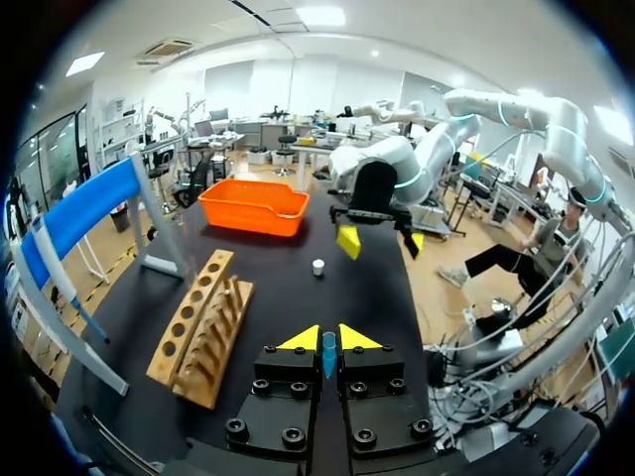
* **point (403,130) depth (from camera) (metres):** 4.10
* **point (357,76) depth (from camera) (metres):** 3.61
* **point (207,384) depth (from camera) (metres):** 0.21
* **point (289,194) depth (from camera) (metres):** 0.60
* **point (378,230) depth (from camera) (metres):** 0.62
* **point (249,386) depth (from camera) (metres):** 0.24
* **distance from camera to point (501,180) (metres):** 2.99
